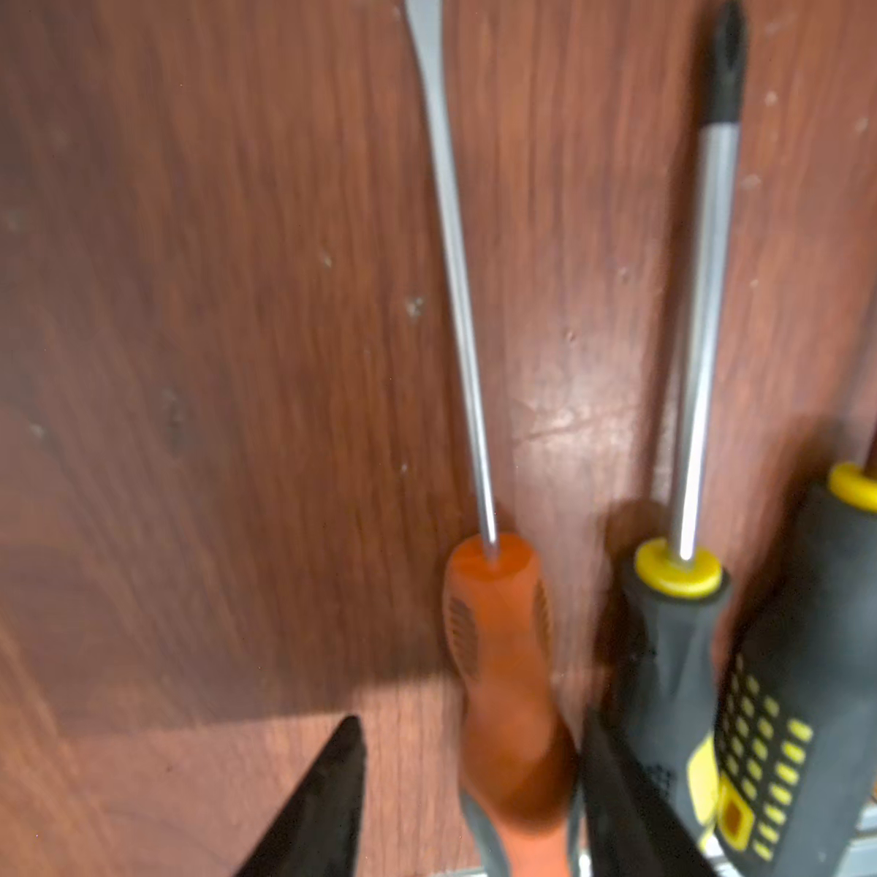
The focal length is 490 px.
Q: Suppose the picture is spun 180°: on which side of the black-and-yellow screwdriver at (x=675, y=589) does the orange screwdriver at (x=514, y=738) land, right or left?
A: right
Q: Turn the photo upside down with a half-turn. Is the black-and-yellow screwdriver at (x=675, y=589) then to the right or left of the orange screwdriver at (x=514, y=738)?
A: left
